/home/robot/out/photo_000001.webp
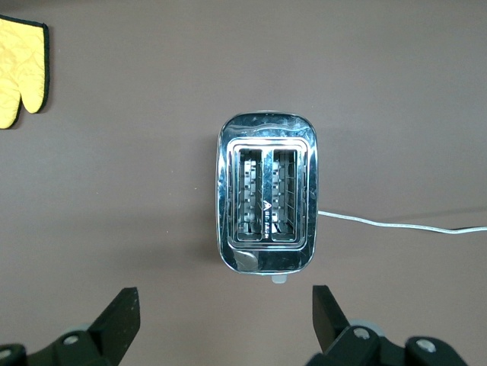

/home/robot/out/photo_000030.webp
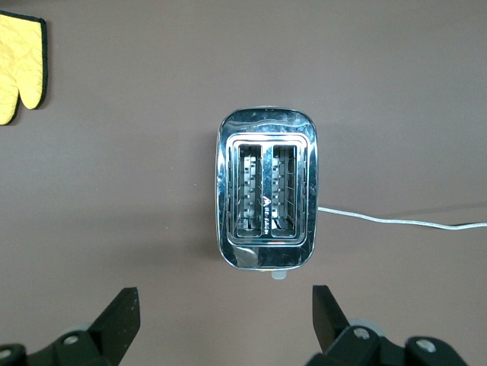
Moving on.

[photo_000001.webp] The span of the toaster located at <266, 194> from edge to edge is 152 mm.
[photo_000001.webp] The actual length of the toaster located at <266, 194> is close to 249 mm.
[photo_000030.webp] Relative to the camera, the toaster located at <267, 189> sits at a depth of 442 mm.
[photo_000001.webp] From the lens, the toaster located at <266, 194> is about 445 mm away.
